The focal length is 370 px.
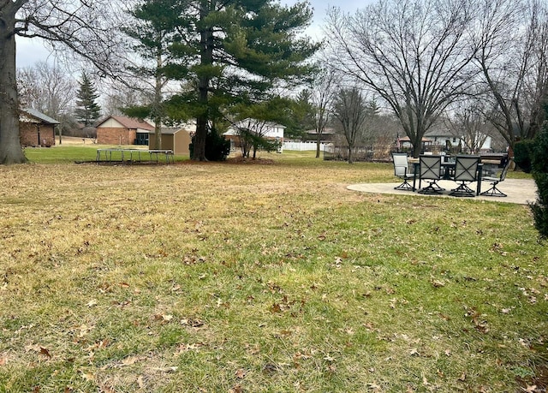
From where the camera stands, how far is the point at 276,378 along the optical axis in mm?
2301

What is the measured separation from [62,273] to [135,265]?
727 millimetres

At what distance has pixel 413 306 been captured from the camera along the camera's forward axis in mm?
3268

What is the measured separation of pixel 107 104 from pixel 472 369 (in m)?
68.3

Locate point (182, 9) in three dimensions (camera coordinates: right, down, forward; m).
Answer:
(-4.64, -9.51, 18.94)

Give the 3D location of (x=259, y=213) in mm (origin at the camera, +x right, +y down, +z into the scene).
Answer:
(-267, 324, 7031)

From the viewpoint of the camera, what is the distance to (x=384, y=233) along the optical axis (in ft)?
18.6

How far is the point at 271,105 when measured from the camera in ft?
62.5

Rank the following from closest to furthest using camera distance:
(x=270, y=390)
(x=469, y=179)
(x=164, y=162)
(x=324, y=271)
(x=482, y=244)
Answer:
(x=270, y=390) < (x=324, y=271) < (x=482, y=244) < (x=469, y=179) < (x=164, y=162)

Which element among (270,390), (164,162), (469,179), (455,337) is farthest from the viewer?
(164,162)

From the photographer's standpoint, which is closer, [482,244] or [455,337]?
[455,337]

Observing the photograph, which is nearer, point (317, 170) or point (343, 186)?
point (343, 186)

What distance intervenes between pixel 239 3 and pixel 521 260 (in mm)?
19305

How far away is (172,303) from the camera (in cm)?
327

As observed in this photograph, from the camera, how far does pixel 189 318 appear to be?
3.01 m

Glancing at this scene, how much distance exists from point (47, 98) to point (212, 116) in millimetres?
45516

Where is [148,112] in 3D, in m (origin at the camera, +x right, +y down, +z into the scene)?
(-6.38, -4.27, 18.92)

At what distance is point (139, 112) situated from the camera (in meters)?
19.0

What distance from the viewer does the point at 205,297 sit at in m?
3.39

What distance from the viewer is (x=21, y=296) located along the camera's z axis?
334cm

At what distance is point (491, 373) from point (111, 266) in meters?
3.65

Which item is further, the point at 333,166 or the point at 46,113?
the point at 46,113

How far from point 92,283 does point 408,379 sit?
118 inches
